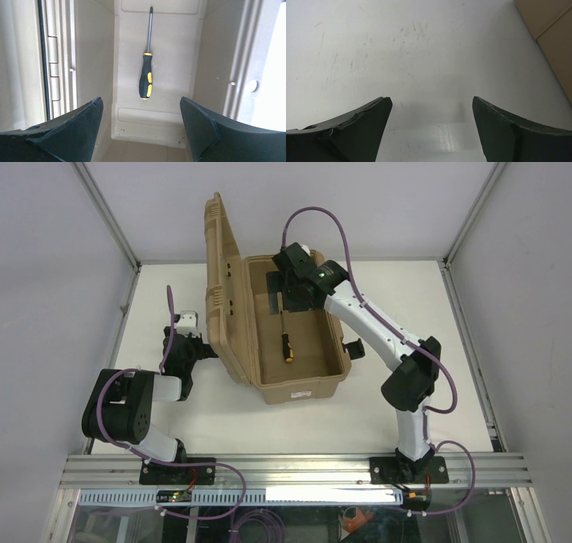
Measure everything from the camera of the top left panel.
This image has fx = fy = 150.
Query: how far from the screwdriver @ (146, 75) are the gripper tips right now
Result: 171 mm.
